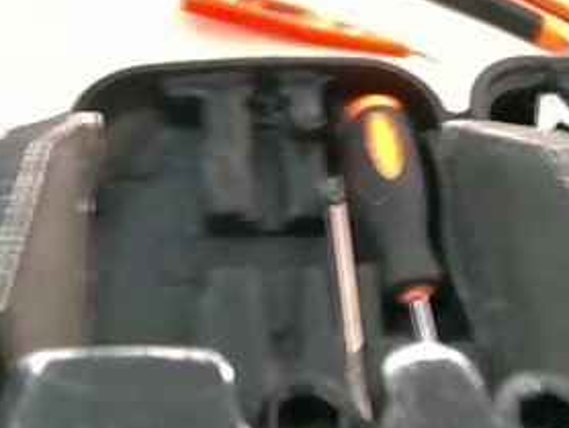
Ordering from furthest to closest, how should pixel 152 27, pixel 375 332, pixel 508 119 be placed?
pixel 152 27
pixel 508 119
pixel 375 332

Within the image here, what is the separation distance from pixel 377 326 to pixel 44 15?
218 millimetres

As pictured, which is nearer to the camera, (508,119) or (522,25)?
(508,119)

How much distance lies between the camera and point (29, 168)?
7.8cm

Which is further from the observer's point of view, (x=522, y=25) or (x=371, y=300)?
(x=522, y=25)

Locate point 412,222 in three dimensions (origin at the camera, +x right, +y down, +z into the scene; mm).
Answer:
(42, 2, 271)

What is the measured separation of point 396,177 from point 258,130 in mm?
57

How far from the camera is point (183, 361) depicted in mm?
62

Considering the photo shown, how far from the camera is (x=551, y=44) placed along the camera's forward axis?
0.363m

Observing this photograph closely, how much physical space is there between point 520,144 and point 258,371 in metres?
0.165

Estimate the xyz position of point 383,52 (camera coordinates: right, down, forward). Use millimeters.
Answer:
(44, -72, 358)

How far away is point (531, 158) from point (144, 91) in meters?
0.242

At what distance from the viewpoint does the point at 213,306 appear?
24.9 cm

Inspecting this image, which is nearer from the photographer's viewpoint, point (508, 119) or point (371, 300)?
point (371, 300)

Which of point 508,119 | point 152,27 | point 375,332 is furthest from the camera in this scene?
point 152,27

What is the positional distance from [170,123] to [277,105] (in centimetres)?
4.2

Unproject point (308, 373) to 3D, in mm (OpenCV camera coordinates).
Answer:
(7, 45, 238)

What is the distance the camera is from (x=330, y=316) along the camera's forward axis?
253 mm

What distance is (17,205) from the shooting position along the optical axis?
2.85 inches

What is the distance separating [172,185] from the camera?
298mm

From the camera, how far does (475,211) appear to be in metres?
0.086

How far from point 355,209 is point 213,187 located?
49 mm

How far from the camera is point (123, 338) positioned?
26.1 cm
